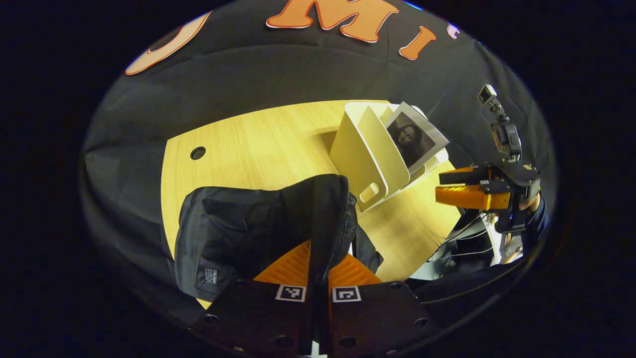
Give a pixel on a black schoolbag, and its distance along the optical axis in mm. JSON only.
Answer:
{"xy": [234, 234], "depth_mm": 295}

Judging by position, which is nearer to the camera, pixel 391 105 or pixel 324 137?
pixel 391 105

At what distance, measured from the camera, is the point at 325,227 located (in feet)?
0.381

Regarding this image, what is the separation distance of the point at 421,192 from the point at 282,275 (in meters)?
0.593

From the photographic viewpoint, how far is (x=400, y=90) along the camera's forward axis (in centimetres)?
64.9

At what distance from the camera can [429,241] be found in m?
0.410

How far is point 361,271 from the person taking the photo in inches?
3.44

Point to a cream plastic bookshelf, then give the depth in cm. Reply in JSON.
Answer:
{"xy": [365, 154], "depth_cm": 33.0}

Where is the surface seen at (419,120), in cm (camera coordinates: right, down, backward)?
(26.5, -18.0, -31.9)

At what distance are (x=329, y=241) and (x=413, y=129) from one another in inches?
15.70

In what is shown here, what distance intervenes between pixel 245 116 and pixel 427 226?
823 mm

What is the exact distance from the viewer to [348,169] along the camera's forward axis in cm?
42.2

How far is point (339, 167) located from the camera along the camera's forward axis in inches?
18.25

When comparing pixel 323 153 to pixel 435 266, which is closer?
pixel 323 153

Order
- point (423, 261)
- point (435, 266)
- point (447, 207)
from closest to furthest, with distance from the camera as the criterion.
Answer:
point (423, 261) < point (447, 207) < point (435, 266)

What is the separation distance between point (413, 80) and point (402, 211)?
0.753 meters

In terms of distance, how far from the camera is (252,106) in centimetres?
50.7

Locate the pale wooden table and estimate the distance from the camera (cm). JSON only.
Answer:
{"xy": [258, 144], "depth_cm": 47.7}

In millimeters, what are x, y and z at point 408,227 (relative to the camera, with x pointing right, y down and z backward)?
(293, 165, -424)

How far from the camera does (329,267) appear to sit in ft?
0.303
